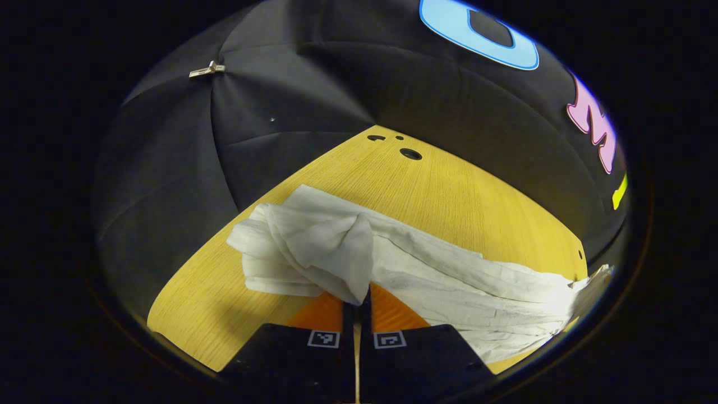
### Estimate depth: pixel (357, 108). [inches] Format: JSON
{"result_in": 17.9}

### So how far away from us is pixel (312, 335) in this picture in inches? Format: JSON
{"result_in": 2.4}

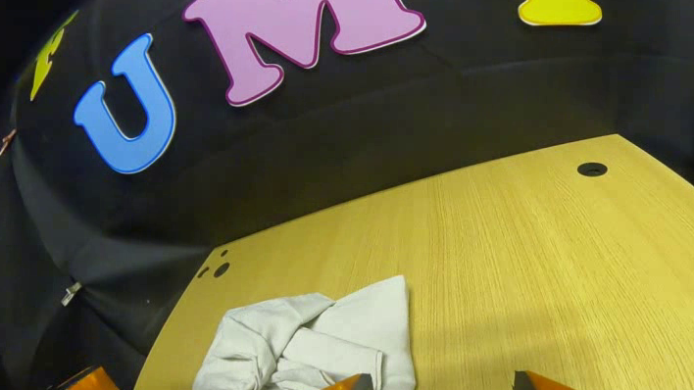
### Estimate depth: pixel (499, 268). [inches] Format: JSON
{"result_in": 13.3}

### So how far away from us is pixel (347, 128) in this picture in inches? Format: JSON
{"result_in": 23.1}

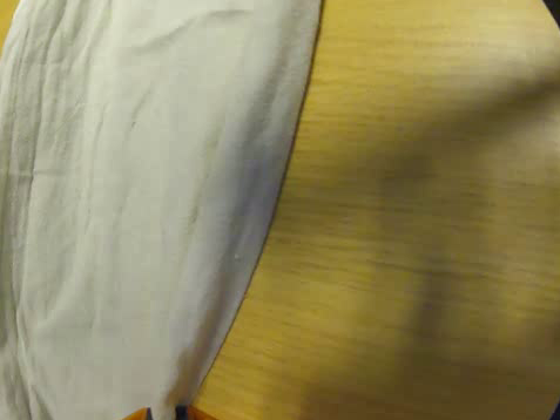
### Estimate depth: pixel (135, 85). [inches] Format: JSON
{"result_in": 5.6}

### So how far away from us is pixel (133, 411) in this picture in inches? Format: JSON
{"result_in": 4.9}

